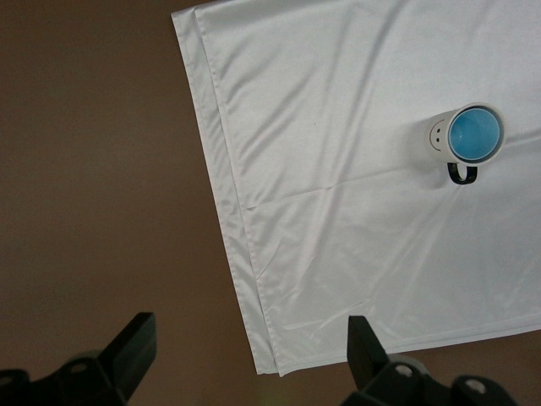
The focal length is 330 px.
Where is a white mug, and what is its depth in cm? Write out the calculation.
Location: (467, 135)
Edge pixels: (448, 112), (488, 161)
Size in the image = √((488 − 448)² + (161 − 112)²) = 63 px
True size ≈ 9.7 cm
Distance from the camera = focal length × true size / size in the image = 330 × 9.7 / 63 = 50.8 cm
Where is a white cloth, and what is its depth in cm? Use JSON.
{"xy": [316, 93], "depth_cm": 56.5}
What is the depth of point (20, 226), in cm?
60.5
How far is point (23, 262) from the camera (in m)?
0.62
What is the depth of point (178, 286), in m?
0.62
